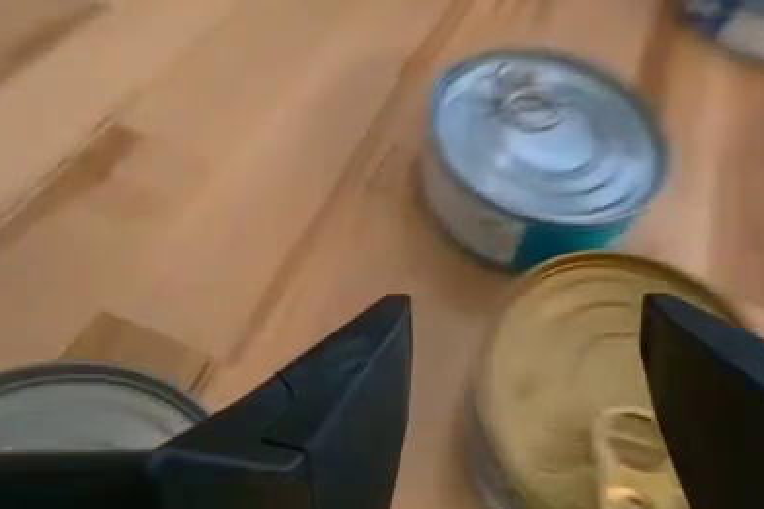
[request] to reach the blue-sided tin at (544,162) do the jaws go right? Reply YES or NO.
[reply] YES
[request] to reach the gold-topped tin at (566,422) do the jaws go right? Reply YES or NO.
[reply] YES
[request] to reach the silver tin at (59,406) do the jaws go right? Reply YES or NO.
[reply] NO
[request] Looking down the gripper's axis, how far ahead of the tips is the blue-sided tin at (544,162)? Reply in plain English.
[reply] It's 10.9 cm.
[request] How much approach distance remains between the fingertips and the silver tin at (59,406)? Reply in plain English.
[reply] Something like 4.0 cm.
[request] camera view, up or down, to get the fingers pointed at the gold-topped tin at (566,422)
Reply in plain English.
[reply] Head down to aim at the gold-topped tin at (566,422).
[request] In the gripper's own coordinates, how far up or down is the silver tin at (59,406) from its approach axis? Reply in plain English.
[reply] The up/down offset of the silver tin at (59,406) from the tool axis, in the tool frame, is 5.0 cm down.
